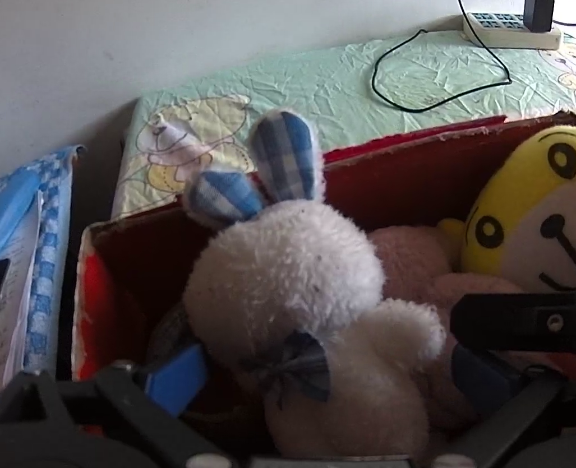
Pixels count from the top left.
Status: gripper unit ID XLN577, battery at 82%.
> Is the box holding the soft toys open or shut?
Open at the top
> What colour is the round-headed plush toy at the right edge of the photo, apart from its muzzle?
It is yellow.
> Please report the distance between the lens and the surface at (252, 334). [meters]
0.133
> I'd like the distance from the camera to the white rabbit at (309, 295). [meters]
0.134
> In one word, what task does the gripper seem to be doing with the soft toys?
Picking
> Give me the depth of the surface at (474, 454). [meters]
0.059
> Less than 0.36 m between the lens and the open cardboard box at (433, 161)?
yep
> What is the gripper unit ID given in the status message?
XLN577
